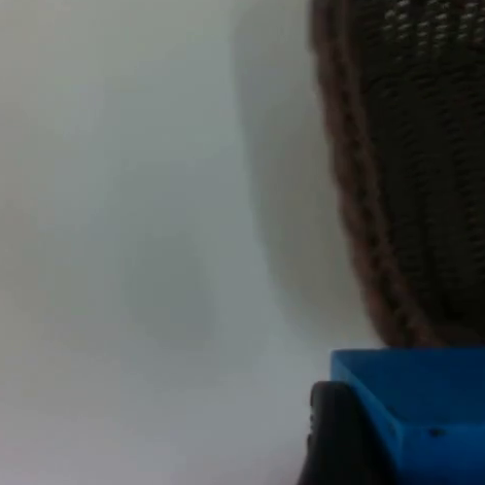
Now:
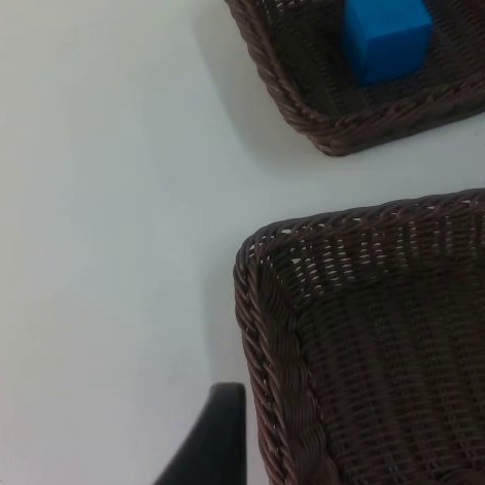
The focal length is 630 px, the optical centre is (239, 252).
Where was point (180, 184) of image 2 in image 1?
[160, 328]
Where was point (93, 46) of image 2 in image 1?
[54, 26]
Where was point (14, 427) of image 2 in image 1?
out of view
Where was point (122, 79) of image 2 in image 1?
[93, 102]
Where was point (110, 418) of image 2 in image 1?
out of view
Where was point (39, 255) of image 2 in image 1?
out of view
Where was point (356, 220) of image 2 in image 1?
out of view
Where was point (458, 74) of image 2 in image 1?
out of view
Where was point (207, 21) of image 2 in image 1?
[249, 24]
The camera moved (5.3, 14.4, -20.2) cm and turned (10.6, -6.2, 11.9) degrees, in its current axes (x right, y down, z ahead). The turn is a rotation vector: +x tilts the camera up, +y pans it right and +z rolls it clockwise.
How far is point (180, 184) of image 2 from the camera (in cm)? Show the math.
Match in image 1: (160, 328)
Lens distortion: small
Corrected for the turn = (160, 328) rotated by (-10.6, 6.2, -11.9) degrees = (257, 457)
Shift in y = 457 - 184 = 273 px
Pixels from centre = 457 - 252 = 205 px
Depth = (focal length × move down - pixels from centre × move ahead) / shift = (630 × 14.4 - 205 × (-20.2)) / 273 = (9072 - (-4141)) / 273 = 13213 / 273 = 48.4 cm
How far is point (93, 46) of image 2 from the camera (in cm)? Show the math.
Match in image 1: (54, 26)
Lens distortion: small
Corrected for the turn = (54, 26) rotated by (-10.6, 6.2, -11.9) degrees = (104, 187)
Shift in y = 187 - 46 = 141 px
Pixels from centre = 187 - 252 = -65 px
Depth = (focal length × move down - pixels from centre × move ahead) / shift = (630 × 14.4 - (-65) × (-20.2)) / 141 = (9072 - 1313) / 141 = 7759 / 141 = 55.0 cm
